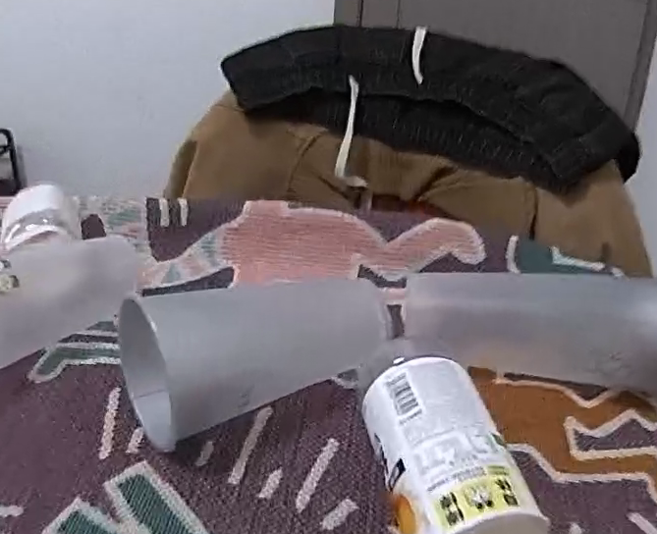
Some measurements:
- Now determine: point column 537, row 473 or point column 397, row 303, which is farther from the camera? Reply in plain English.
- It's point column 397, row 303.
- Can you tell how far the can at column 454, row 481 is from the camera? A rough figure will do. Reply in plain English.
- Depth: 0.23 meters.
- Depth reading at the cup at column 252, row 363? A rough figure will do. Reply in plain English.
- About 0.31 meters from the camera.
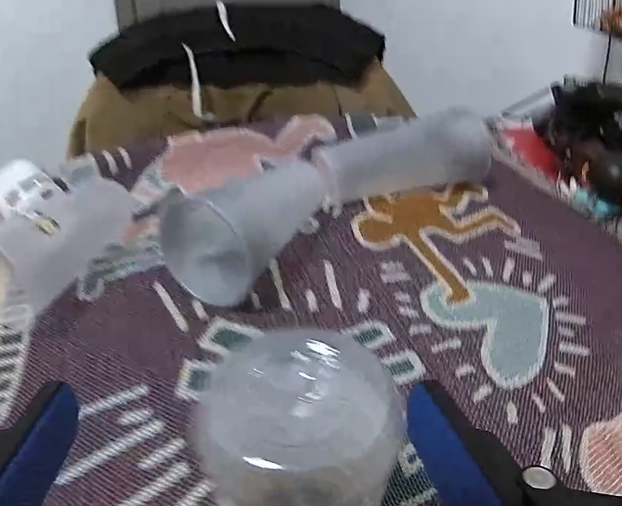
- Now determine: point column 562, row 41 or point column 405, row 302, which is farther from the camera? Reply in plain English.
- It's point column 562, row 41.
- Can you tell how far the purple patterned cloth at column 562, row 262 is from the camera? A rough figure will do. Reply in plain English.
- Depth: 0.38 meters.
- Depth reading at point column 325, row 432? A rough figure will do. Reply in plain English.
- About 0.11 meters from the camera.
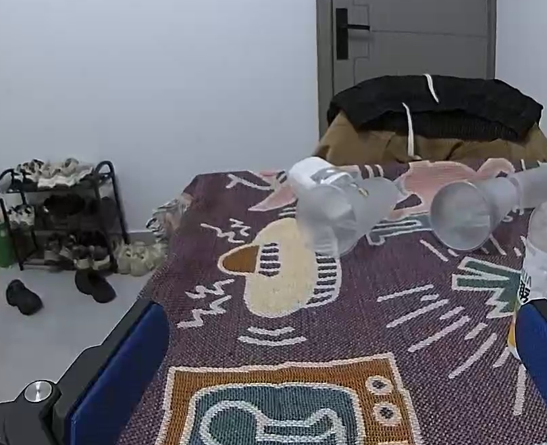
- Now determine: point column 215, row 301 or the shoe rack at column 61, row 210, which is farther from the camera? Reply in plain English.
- It's the shoe rack at column 61, row 210.
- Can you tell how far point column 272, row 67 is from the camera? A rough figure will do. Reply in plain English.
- Depth: 1.75 meters.
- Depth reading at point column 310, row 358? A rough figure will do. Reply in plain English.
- About 0.33 meters from the camera.
